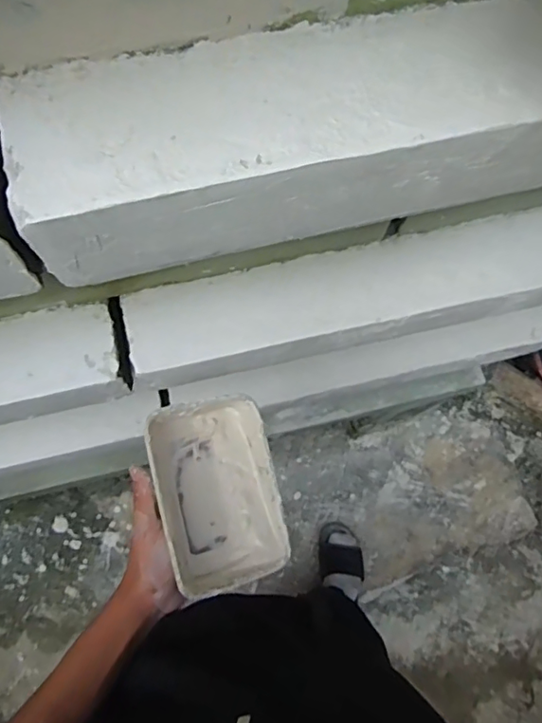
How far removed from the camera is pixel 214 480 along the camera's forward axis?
547 millimetres

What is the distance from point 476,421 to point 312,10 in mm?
1479

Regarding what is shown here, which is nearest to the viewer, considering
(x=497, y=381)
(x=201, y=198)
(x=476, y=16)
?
(x=201, y=198)

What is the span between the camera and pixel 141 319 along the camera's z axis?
0.56 meters

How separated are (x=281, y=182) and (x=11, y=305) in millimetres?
362

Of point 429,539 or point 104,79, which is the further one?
point 429,539

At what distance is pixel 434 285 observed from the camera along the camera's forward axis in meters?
0.58

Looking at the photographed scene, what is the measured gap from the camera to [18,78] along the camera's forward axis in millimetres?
296

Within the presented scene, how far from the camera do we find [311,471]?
157.8 cm

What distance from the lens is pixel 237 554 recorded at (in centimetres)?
53.8

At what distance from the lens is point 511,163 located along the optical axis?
332mm

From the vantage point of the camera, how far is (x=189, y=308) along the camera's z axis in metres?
0.56

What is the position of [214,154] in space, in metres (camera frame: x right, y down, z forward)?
(-0.029, -0.106, 0.285)

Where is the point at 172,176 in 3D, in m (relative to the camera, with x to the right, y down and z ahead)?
(-0.049, -0.093, 0.281)

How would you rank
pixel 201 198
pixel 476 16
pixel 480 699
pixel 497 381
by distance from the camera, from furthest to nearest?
1. pixel 497 381
2. pixel 480 699
3. pixel 476 16
4. pixel 201 198

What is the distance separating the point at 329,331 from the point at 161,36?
32.5cm

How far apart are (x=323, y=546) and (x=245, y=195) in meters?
1.34

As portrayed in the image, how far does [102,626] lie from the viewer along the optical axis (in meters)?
0.48

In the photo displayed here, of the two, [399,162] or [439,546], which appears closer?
[399,162]

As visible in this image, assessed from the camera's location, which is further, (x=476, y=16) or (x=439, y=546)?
(x=439, y=546)

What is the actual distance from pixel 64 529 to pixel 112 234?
137.8cm

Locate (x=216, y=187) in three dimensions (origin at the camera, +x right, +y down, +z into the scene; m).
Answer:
(-0.028, -0.089, 0.285)

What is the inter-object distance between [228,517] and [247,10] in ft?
1.39
